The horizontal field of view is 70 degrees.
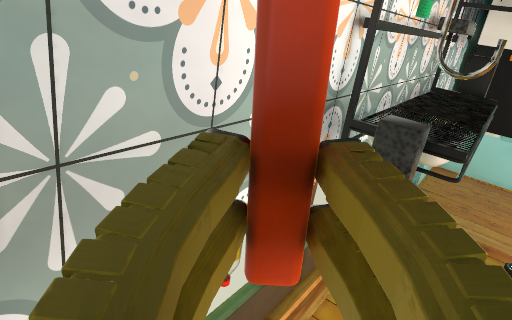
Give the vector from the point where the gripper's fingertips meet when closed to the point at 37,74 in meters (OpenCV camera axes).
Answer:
(-0.219, -0.094, 0.208)

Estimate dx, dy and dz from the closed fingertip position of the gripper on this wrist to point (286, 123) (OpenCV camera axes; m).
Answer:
(0.001, -0.024, -0.027)

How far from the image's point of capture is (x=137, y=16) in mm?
421

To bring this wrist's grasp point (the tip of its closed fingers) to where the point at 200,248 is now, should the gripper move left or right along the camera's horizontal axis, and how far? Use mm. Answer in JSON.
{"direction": "left", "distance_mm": 24}

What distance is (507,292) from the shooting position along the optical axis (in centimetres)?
7.7

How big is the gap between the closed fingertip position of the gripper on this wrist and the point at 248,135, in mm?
554

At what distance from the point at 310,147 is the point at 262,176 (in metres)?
0.020

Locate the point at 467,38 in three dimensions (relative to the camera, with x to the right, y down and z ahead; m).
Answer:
(1.490, -0.856, 2.597)

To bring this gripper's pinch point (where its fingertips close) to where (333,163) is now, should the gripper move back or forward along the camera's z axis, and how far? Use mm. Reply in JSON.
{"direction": "back", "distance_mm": 23}

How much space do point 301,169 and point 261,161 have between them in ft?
0.046

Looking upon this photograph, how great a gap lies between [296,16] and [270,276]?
100 mm

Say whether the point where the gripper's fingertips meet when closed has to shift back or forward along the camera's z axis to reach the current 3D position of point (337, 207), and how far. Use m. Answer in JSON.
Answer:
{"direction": "back", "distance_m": 0.028}

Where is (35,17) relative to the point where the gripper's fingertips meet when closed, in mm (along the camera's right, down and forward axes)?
(-210, -142, 190)

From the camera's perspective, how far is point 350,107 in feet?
3.164

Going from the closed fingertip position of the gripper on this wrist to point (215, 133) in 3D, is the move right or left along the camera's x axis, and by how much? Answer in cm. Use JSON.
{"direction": "left", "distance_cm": 2.4}

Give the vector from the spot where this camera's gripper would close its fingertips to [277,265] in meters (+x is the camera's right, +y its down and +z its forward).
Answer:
(0.000, 0.031, 0.002)

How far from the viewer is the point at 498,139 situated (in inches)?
134.19

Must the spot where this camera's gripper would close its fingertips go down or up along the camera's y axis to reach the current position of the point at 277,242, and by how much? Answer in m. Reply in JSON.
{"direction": "down", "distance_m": 0.020}

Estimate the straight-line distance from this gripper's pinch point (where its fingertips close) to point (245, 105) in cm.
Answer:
52.1

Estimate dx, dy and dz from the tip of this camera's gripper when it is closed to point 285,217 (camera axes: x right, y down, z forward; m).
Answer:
(0.002, 0.010, -0.009)
